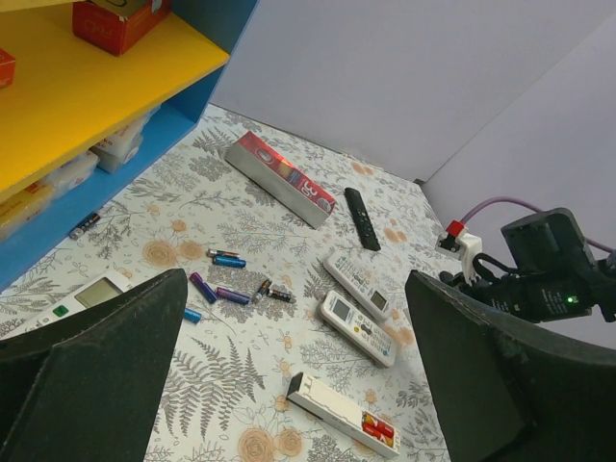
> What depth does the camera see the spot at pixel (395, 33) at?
approx. 723mm
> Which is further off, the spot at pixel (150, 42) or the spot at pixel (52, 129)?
the spot at pixel (150, 42)
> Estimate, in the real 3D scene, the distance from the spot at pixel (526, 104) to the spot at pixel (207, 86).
approx. 768mm
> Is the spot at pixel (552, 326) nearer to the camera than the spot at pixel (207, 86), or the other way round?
the spot at pixel (207, 86)
